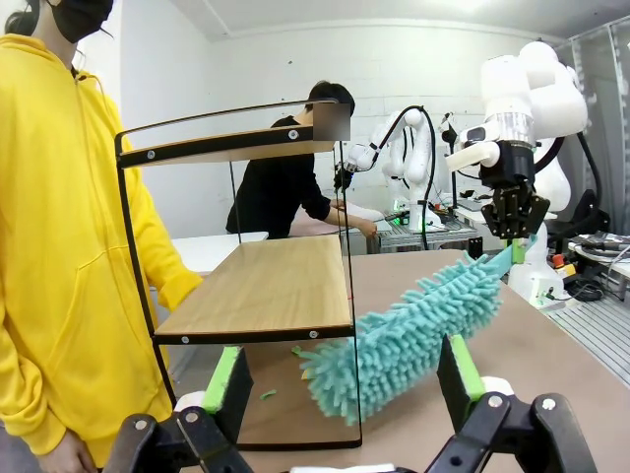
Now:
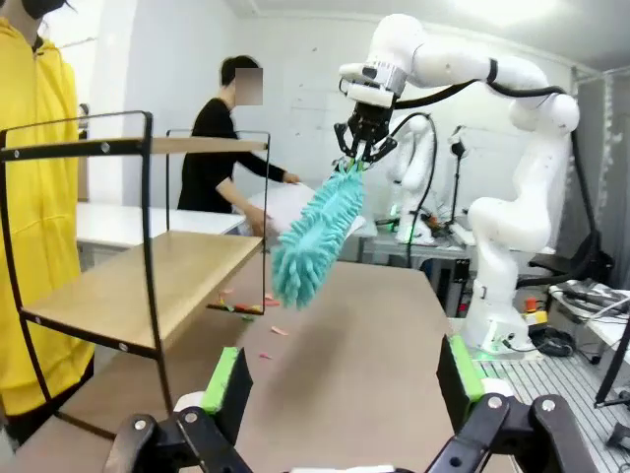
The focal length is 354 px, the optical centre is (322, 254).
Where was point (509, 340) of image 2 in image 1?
[551, 293]
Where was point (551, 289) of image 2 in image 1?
[570, 245]
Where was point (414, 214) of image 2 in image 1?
[423, 203]
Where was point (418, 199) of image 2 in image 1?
[424, 189]
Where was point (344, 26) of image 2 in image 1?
[314, 35]
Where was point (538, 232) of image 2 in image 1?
[561, 191]
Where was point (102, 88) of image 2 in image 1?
hidden
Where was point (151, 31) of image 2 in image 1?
[135, 64]
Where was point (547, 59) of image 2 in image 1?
[513, 35]
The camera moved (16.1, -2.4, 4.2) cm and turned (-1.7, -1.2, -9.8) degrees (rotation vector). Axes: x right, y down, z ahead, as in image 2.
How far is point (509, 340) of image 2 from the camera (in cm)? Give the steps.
In image 1: (551, 293)
Lens distortion: too large to triangulate
Depth by eye ≈ 84.2 cm
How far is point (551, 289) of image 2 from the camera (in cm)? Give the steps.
In image 1: (570, 245)
Lens distortion: too large to triangulate
Depth by eye ≈ 104.6 cm
